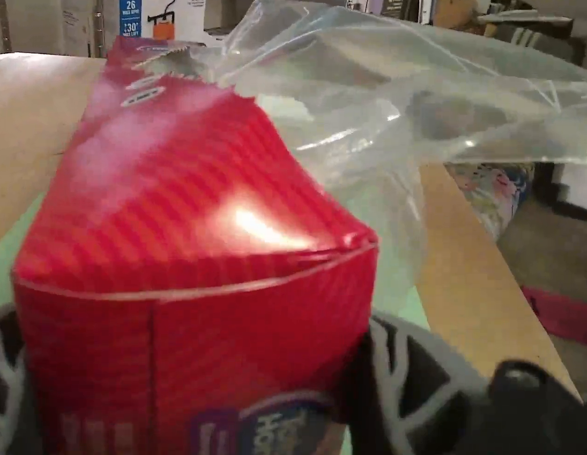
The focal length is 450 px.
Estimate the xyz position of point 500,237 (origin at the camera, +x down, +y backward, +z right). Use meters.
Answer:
(0.043, -1.821, 0.802)

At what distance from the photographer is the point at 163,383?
0.077 meters

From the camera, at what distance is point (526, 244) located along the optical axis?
1820 millimetres

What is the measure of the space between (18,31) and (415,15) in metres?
1.359

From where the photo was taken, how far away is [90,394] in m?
0.075

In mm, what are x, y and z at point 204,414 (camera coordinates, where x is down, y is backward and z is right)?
(35, -82, -15)

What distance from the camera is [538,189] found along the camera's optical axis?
2.225 m

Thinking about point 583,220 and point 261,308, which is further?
point 583,220

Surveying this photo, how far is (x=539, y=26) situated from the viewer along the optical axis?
1961 mm

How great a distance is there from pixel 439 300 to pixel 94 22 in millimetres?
677

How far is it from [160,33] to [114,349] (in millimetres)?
859

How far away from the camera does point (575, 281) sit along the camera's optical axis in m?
1.671

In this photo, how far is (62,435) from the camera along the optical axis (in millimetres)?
79

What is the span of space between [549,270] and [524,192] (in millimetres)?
402

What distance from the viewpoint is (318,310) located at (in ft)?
0.275

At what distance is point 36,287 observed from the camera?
0.219 feet

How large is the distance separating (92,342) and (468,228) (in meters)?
0.263

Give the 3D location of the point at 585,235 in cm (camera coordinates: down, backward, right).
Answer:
(4.7, -195.0, 123.9)
